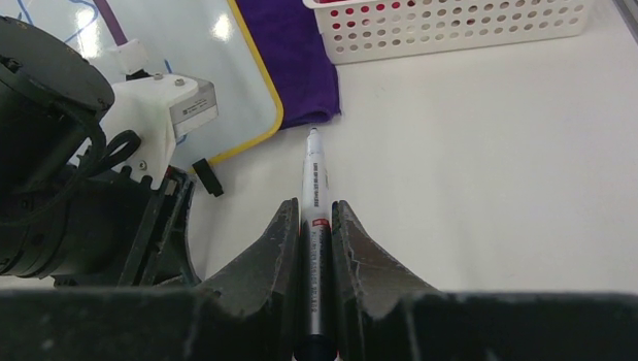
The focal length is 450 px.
measured depth of point (534, 172): 37 centimetres
point (103, 40)/the marker at (314, 177) farther from lens: point (103, 40)
point (507, 266) camera distance: 33 centimetres
point (99, 270) or point (200, 196) nearer camera: point (99, 270)
